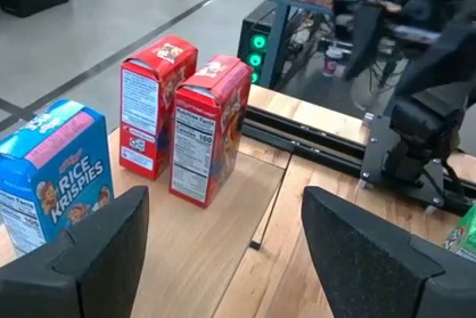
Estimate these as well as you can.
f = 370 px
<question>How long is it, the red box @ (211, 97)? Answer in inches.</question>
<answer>5.4 in.</answer>
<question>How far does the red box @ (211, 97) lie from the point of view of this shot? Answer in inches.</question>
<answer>11.2 in or so.</answer>
